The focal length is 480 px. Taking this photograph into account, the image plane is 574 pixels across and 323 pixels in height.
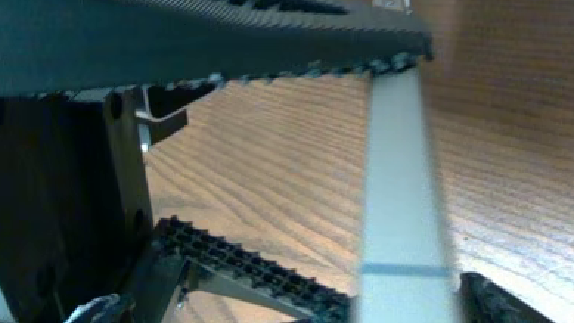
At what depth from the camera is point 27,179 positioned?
0.093 m

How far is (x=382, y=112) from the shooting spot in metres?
0.066

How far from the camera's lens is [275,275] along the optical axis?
0.465 ft

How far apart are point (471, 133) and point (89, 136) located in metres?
0.163

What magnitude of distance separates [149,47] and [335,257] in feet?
0.670

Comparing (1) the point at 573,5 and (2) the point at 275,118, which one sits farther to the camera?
(2) the point at 275,118

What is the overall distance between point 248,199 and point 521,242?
161mm

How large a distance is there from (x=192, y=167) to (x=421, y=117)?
11.56 inches

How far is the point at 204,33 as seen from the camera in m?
0.070

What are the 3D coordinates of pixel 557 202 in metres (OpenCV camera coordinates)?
(0.106, 0.016, 0.190)

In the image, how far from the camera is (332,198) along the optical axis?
26.1cm

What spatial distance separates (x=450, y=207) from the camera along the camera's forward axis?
8.58 inches

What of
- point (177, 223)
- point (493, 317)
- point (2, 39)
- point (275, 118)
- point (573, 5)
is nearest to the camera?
point (2, 39)

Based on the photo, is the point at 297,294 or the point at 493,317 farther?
the point at 297,294

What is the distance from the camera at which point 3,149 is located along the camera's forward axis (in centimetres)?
8.4

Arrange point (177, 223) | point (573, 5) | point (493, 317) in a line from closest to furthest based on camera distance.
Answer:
point (493, 317) < point (177, 223) < point (573, 5)

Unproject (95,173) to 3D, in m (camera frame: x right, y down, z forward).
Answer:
(-0.051, 0.003, 0.125)

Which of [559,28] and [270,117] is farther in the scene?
[270,117]

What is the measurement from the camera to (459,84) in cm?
22.1

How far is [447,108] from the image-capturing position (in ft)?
0.733

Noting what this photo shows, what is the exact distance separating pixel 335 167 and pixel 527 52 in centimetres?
10.8

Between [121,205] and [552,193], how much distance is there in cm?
16.2

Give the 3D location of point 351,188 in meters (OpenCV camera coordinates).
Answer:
(0.034, 0.014, 0.254)
